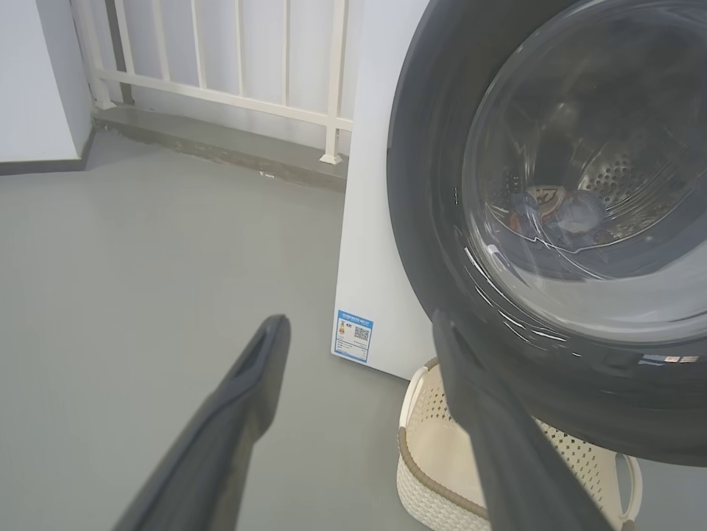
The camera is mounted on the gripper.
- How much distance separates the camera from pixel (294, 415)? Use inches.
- approximately 24.2 in
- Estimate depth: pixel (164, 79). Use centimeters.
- approximately 135.8 cm
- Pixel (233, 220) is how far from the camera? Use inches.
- approximately 44.8 in
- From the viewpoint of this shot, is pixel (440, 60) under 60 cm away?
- yes
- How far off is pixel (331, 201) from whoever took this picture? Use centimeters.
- approximately 131.4 cm
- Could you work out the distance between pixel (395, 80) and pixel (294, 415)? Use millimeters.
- approximately 531 mm
